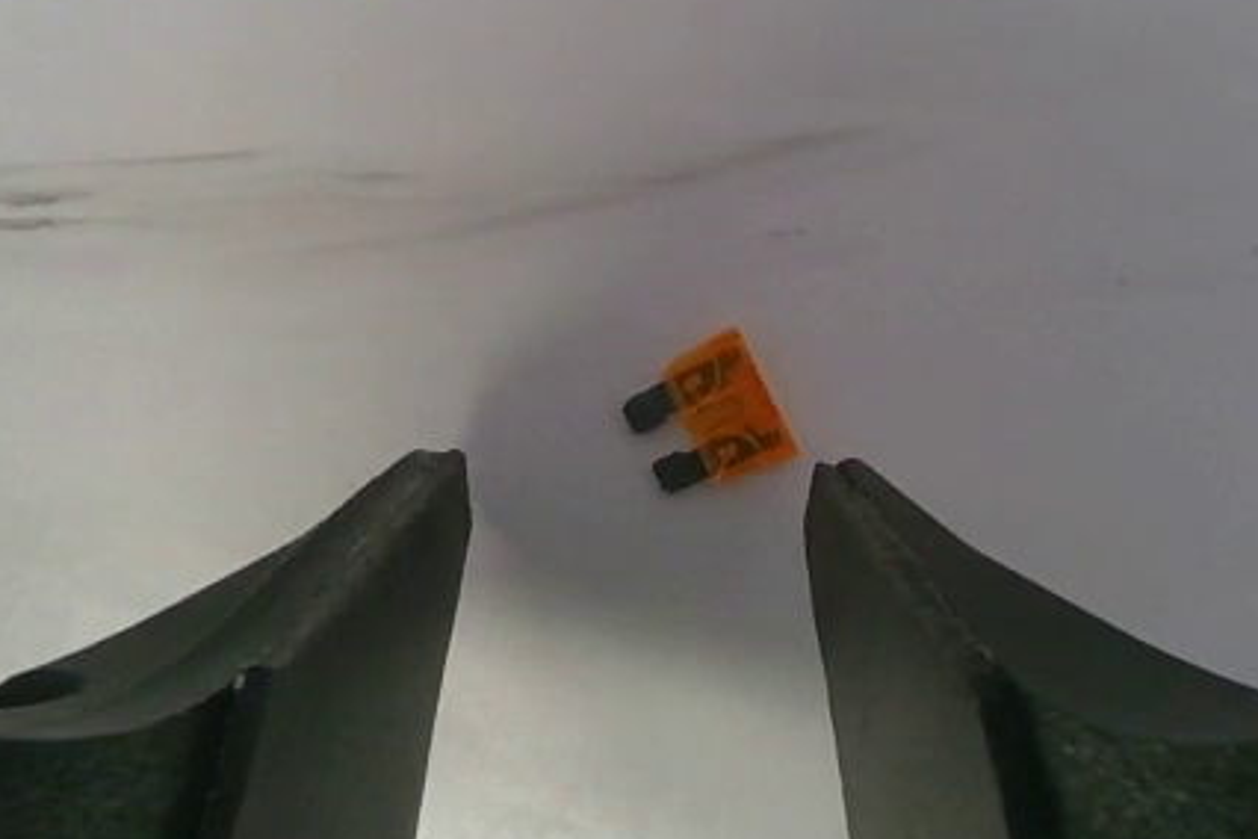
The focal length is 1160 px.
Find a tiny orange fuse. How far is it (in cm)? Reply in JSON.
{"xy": [713, 391], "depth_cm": 15.5}
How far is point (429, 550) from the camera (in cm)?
12.6
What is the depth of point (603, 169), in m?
0.15
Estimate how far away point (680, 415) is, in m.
0.16
